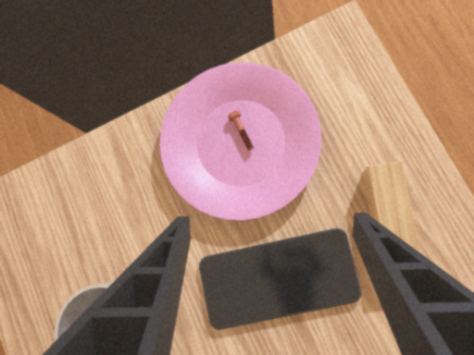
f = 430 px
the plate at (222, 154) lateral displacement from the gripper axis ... Left: 0.032 meters
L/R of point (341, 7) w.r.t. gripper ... Right
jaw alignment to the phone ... Right: 0.028 meters, down: 0.184 meters
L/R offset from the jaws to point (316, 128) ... Right: 0.066 meters
